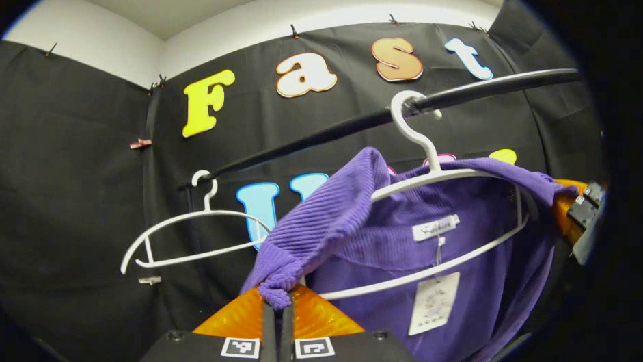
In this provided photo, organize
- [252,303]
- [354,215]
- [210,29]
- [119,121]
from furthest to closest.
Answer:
1. [210,29]
2. [119,121]
3. [354,215]
4. [252,303]

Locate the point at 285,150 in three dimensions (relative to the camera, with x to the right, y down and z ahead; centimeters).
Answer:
(-4.5, -4.5, 27.3)

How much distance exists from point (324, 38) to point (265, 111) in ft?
1.603

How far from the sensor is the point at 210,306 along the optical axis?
0.706 meters

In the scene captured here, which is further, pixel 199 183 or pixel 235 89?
pixel 235 89

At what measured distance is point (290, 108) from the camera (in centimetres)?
76.2

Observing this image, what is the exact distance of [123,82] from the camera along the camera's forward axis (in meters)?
0.674

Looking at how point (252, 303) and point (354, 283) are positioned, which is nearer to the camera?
point (252, 303)

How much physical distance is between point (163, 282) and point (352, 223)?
1055mm

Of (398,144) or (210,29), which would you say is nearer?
(398,144)

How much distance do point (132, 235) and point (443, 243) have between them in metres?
1.049

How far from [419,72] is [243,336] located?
37.04 inches

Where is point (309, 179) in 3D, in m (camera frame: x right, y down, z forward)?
(-0.038, -0.005, 0.723)

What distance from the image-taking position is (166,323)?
24.73 inches

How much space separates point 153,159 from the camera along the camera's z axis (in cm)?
80.1

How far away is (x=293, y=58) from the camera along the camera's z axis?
30.99 inches

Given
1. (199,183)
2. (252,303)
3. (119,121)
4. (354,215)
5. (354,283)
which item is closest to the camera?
(252,303)

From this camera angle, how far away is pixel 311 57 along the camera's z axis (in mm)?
780

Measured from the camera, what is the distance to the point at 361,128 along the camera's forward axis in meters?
0.225

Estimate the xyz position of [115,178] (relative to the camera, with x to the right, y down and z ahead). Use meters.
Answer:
(-0.864, -0.007, 0.620)

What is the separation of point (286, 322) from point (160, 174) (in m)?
1.001

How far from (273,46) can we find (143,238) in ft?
3.258

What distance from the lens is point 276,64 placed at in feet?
2.604
